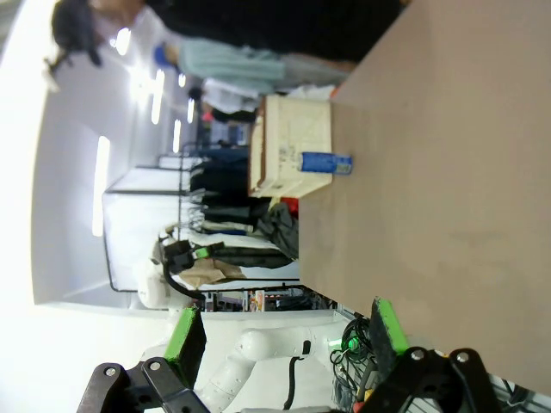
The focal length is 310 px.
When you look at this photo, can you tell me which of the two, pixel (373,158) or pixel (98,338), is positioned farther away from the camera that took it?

Pixel (98,338)

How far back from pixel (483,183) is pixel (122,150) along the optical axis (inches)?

117.8 in

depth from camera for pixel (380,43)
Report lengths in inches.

23.1 in

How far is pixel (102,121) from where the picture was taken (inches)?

117.2 in

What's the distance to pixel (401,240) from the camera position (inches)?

21.2 in

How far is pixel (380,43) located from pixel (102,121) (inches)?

128.0 in

